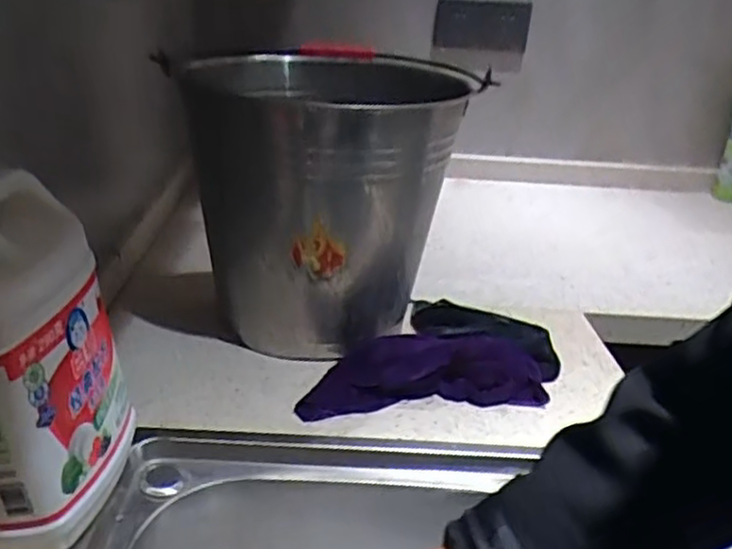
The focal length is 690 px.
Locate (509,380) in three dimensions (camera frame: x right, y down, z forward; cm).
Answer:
(13.7, 10.1, 66.6)

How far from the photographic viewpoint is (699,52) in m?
1.324

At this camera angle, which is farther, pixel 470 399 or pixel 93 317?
pixel 470 399

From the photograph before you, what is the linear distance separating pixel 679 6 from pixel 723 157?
0.301 metres

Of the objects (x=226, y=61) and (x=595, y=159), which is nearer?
(x=226, y=61)

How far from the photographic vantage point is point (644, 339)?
2.895 feet

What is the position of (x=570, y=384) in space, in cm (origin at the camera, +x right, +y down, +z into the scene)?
(21.1, 11.3, 72.0)

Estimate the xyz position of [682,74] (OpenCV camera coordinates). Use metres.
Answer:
(0.599, -0.380, 1.335)

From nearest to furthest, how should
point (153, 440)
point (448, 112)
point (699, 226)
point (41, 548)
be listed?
point (41, 548), point (153, 440), point (448, 112), point (699, 226)

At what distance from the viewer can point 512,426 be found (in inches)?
25.44

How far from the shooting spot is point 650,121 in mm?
1364

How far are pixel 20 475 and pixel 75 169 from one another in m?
0.869

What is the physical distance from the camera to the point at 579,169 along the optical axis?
1378mm

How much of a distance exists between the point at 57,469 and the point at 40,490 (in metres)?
0.016

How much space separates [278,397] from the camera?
25.59 inches

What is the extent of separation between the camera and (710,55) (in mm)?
1326

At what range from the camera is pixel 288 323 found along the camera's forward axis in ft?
2.261

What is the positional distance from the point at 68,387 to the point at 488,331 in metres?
0.435

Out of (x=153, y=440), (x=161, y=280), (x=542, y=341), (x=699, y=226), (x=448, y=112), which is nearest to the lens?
(x=153, y=440)

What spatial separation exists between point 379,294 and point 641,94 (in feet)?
3.043

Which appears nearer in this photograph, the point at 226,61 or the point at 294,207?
the point at 294,207

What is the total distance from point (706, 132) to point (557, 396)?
0.923m

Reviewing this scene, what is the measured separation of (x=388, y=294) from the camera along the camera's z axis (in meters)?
0.694
